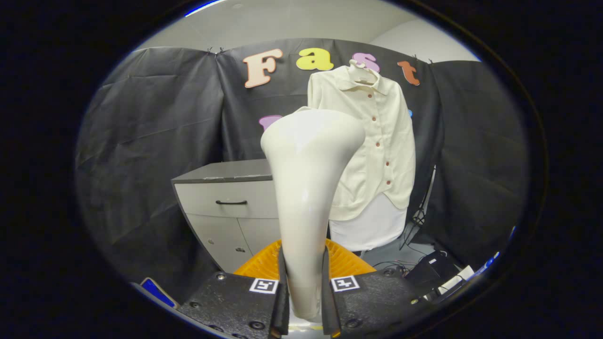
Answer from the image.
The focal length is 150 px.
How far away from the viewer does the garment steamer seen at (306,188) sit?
The camera is 10.8 centimeters from the garment steamer seen at (306,188).
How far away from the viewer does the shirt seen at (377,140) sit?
The camera is 47.3 centimeters from the shirt seen at (377,140).
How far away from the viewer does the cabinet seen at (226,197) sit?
The camera is 44.7 centimeters from the cabinet seen at (226,197).
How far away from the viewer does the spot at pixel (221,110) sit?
The camera is 76.8 centimeters from the spot at pixel (221,110).
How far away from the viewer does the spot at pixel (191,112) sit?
The camera is 60.1 centimeters from the spot at pixel (191,112).
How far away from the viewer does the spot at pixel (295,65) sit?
The camera is 73.8 centimeters from the spot at pixel (295,65).
